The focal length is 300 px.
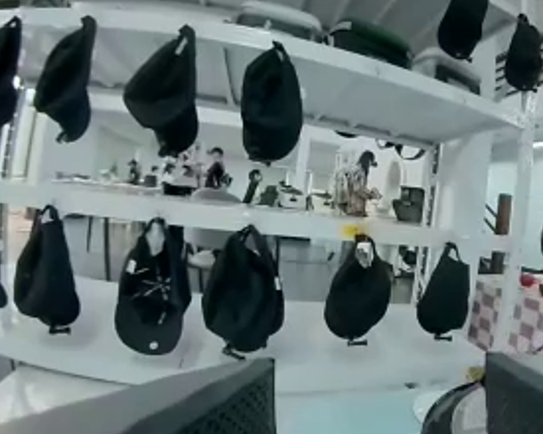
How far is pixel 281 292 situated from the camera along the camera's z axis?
666 mm

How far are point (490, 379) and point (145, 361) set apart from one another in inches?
31.32

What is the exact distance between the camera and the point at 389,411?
20.30 inches

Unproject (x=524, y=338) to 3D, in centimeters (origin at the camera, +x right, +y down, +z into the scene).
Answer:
(103.3, 55.0, 90.9)

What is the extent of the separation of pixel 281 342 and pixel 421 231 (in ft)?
1.785

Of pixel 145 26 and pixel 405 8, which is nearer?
pixel 145 26

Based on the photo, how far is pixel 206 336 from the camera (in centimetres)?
87.8

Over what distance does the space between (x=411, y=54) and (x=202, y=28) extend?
67.9 cm

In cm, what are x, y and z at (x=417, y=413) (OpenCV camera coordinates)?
(26.7, 40.9, 49.0)

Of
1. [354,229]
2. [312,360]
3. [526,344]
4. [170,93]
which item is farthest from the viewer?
[526,344]

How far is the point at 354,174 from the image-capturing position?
152.84 inches

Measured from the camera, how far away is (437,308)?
68.7 cm

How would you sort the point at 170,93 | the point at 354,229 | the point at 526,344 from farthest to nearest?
the point at 526,344 → the point at 354,229 → the point at 170,93

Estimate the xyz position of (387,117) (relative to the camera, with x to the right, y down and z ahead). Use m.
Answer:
(0.424, -0.388, 1.039)

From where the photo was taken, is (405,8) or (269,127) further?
(405,8)

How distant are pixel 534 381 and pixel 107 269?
258.3cm

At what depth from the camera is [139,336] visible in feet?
2.128

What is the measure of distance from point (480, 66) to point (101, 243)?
8.799 feet

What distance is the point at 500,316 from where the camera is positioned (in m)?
0.764

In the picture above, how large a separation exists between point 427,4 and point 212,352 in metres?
1.352

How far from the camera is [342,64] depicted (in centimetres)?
67.4

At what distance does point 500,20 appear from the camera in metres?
0.751

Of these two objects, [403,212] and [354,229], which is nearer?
[354,229]
